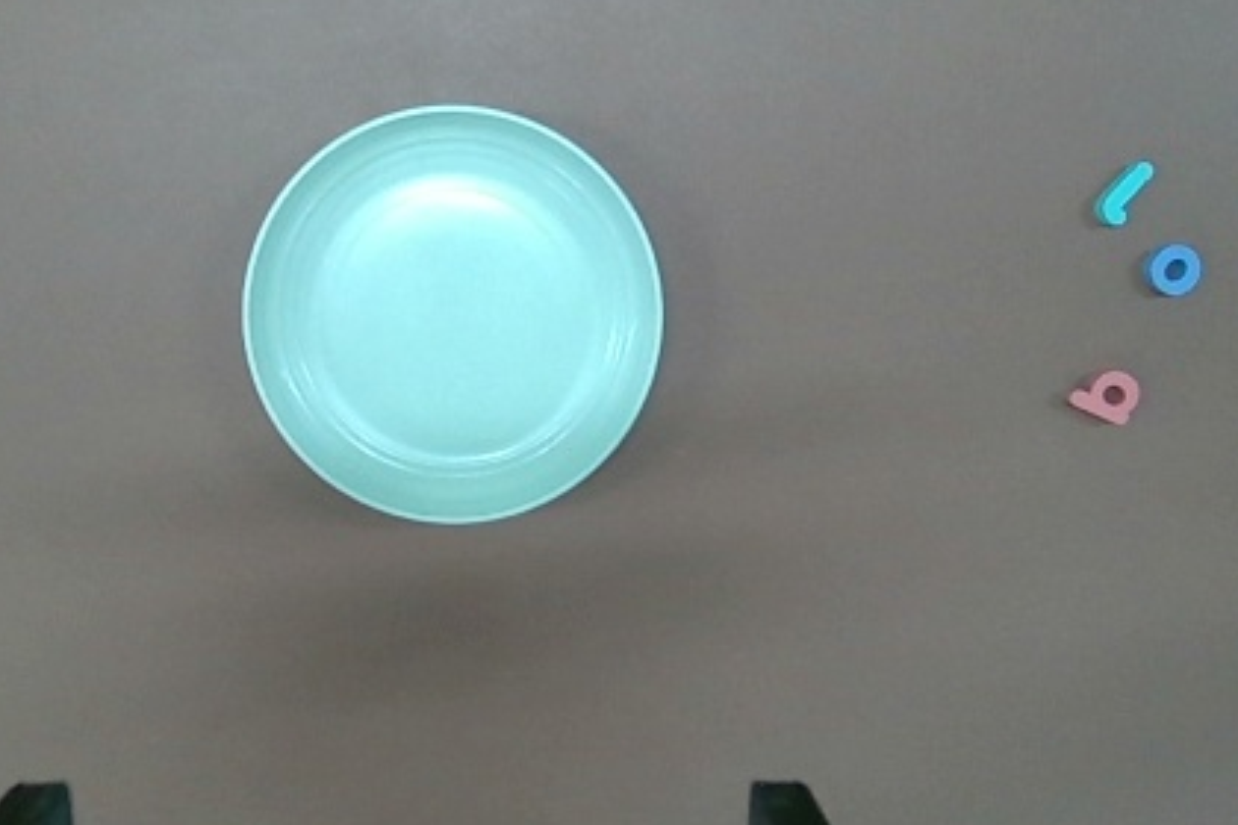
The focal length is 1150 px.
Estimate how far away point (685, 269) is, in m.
0.562
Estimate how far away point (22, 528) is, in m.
0.579
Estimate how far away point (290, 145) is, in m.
0.551
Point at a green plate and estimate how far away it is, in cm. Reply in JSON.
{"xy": [452, 316], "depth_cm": 56.0}
